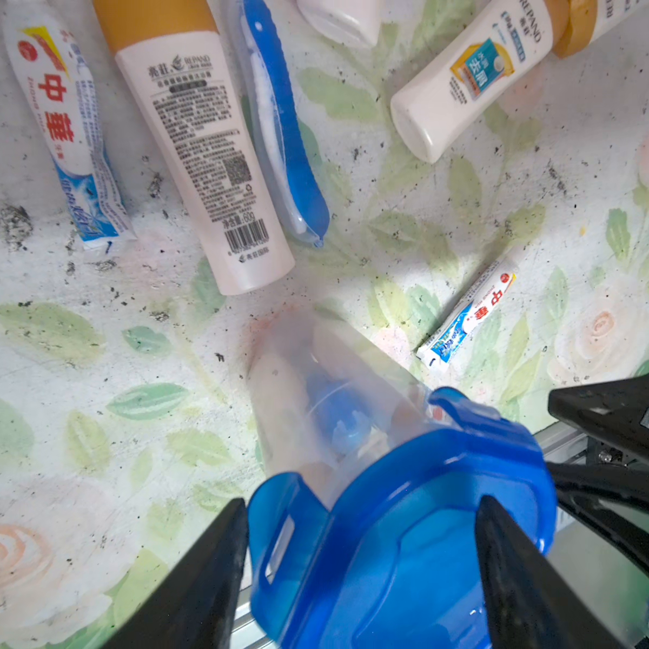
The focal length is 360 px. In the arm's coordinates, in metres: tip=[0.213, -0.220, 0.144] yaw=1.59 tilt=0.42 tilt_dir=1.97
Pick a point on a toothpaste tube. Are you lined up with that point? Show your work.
Toothpaste tube: pixel (47, 61)
Where the gripper would land: (366, 520)
Offset right in the image: about -0.080 m
Offset up in the image: about 0.121 m
Image right, in the arm's axes = (cos(yaw), sin(yaw)) = (cos(1.59), sin(1.59)) = (-0.019, 1.000)
Image up, in the arm's axes = (-sin(yaw), cos(yaw)) = (-1.000, -0.019)
Move = offset right * image right + offset up * image up = -0.080 * (-0.019, 1.000) + 0.121 * (-1.000, -0.019) = (-0.119, -0.082) m
New position = tip + move = (0.213, -0.220) + (-0.119, -0.082) = (0.094, -0.302) m
Distance to move = sqrt((-0.119)^2 + (-0.082)^2) = 0.145 m
Lined up (within 0.02 m)? 0.145 >= 0.02, so no
